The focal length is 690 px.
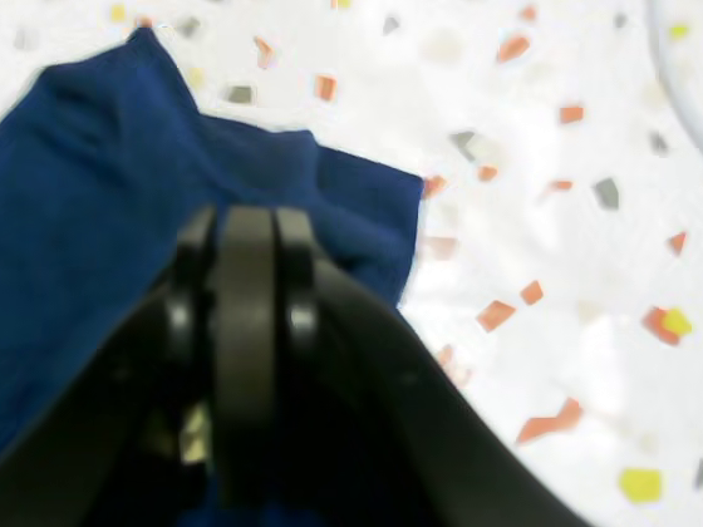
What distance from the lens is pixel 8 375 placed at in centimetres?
20.3

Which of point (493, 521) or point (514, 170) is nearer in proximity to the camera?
point (493, 521)

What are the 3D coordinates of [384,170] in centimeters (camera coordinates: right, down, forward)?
(0.9, -2.7, 21.2)

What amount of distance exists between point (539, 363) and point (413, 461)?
0.468ft

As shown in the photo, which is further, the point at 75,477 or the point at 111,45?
the point at 111,45

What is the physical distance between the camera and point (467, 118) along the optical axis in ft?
0.711

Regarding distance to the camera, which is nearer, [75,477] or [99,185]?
[75,477]

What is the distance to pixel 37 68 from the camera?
22.1 cm

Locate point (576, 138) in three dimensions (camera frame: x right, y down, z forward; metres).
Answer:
(0.064, -0.036, 0.215)

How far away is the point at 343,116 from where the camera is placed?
0.713 ft

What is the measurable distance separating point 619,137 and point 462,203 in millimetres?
48

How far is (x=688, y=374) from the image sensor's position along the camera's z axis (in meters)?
0.203

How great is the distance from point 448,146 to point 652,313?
75 millimetres

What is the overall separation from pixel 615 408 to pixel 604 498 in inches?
1.00

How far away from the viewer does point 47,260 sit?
0.686 feet

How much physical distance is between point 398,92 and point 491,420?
102mm

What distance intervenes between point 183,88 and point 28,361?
99 millimetres

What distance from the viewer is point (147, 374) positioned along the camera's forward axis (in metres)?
0.079

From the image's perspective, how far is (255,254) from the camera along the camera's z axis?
0.329ft

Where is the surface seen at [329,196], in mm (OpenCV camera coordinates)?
(-7, -20, 209)

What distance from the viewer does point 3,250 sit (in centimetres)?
20.9
